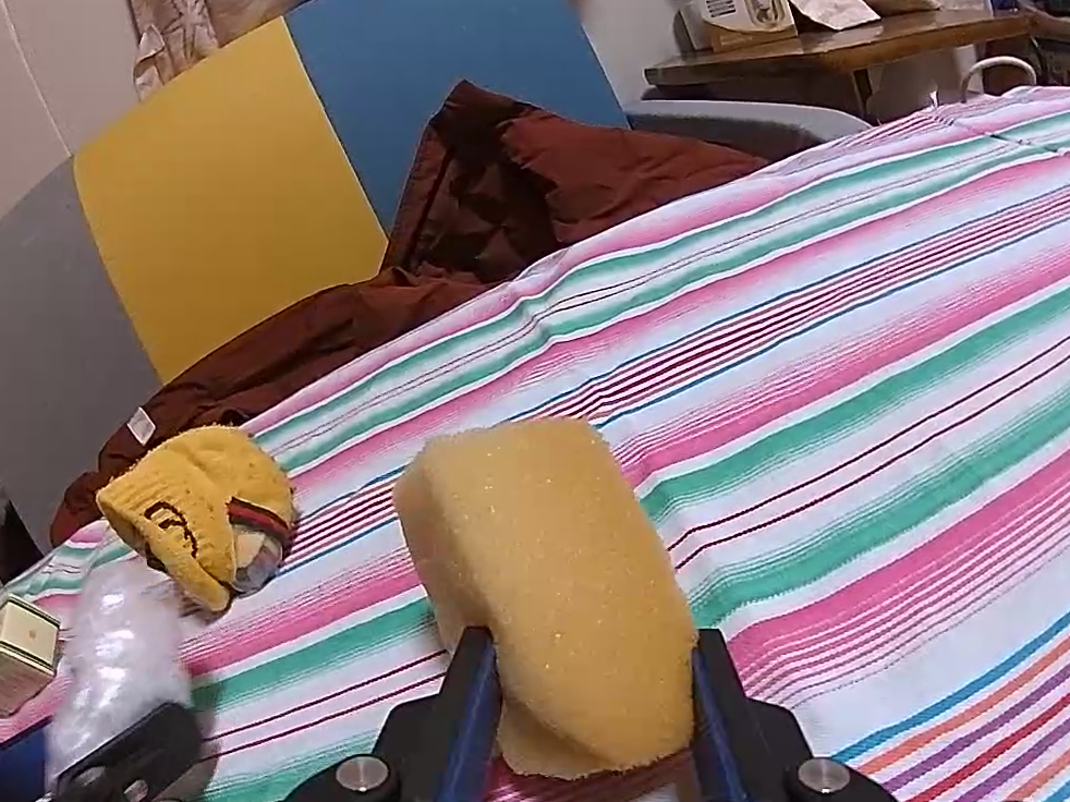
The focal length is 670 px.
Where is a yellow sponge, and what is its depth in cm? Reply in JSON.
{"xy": [529, 536], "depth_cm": 11.5}
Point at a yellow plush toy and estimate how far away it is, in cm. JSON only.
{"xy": [208, 512], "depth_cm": 21.4}
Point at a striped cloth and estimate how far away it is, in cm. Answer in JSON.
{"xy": [976, 409], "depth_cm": 17.5}
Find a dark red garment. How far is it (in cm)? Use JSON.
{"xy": [510, 182], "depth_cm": 68.9}
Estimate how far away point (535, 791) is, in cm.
13.2
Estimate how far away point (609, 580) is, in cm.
11.4
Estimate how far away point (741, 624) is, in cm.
15.1
